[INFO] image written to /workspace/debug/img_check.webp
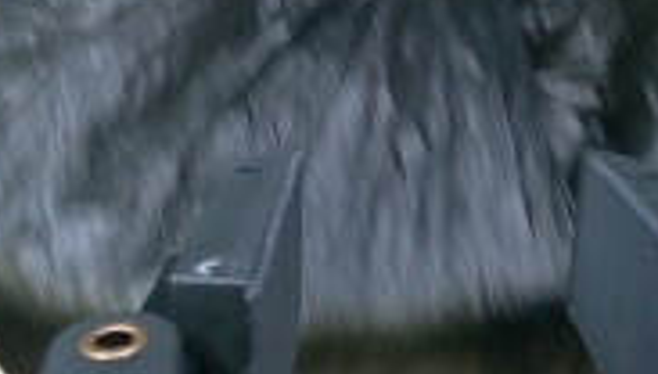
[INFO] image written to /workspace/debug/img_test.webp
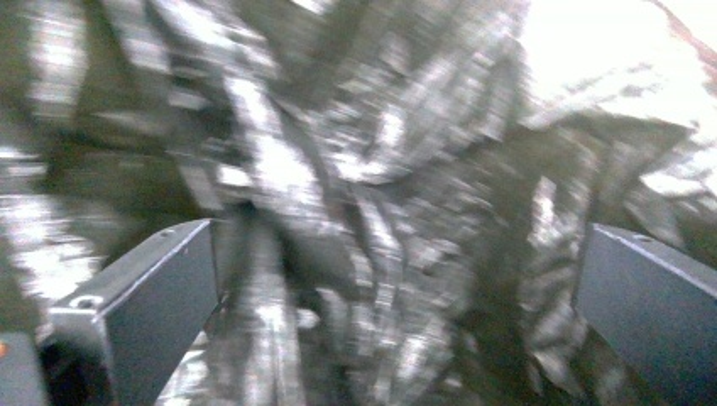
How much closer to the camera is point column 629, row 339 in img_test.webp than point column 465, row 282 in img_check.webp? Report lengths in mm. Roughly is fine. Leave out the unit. 42
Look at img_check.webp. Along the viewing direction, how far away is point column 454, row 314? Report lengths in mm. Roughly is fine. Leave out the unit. 124
